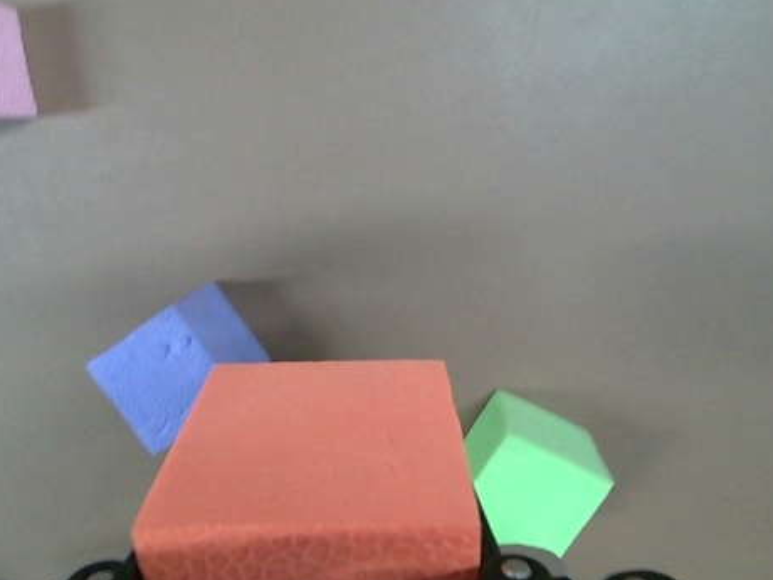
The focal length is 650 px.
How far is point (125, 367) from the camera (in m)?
0.330
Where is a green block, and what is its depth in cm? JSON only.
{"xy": [536, 471], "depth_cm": 31.8}
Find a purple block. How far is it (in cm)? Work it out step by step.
Location: (175, 363)
Edge pixels: (119, 412), (241, 320)
Size in pixels = √((241 − 119)² + (412 − 320)²) = 153 px
True size ≈ 8.0 cm
Distance = focal length × true size / size in pixels = 650 × 8.0 / 153 = 34.0 cm
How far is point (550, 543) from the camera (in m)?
0.325
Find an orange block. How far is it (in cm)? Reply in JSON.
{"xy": [308, 500], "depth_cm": 12.8}
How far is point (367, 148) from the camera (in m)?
0.355
